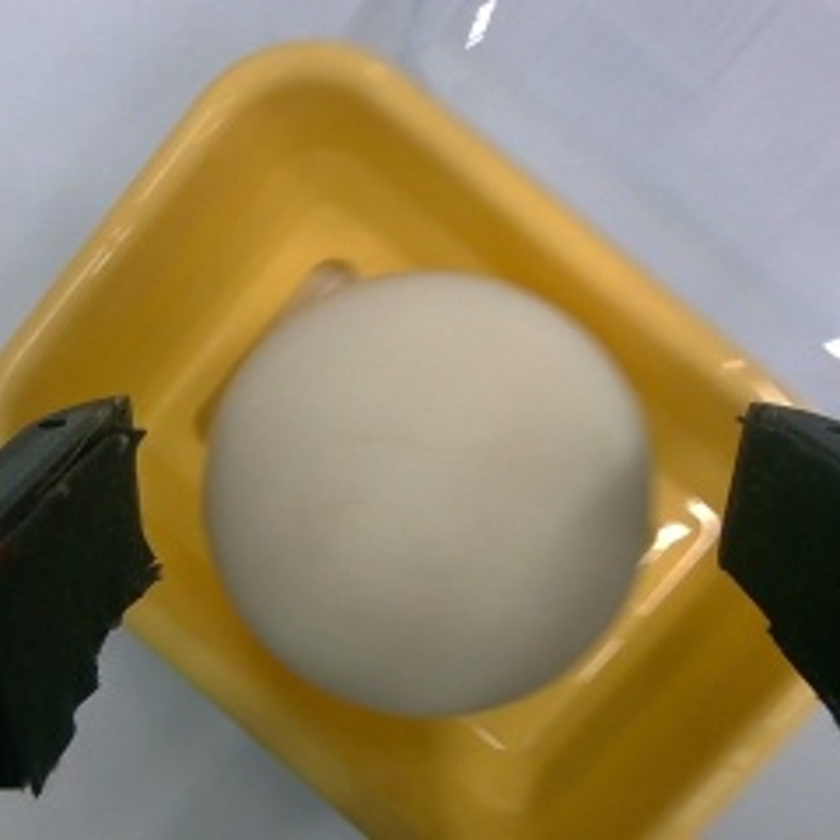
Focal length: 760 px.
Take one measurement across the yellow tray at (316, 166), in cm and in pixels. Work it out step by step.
Real size ≈ 12.9 cm
Edge pixels: (103, 222), (757, 760)
Size in the image = √((757 - 103)² + (760 - 222)²) = 847 px
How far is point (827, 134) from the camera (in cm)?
14.3
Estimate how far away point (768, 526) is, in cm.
8.6
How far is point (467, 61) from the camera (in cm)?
14.8
